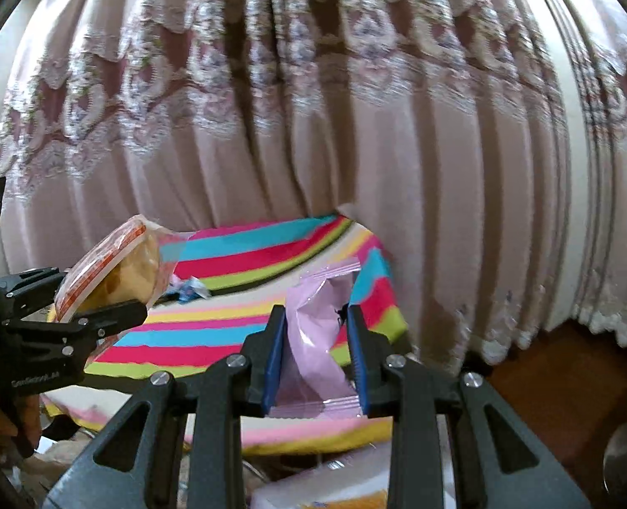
- Camera distance of the striped cloth near [238, 321]?
- 531 mm.
- Give me the depth of the pleated pink curtain near [314, 133].
- Its depth is about 598 mm.
- Can you tell me which is farther away, the surface at [509, 340] or the crinkled pink snack packet near [314, 338]?
- The surface at [509, 340], by depth.
- What's the camera's distance to the surface at [394, 164]?
- I'd say 584 mm.
- Find the depth of the surface at [236, 106].
- It's about 588 mm away.
- Calculate the distance from the striped cloth near [238, 321] to the pleated pink curtain near [314, 133].
- Estimated: 488 mm.
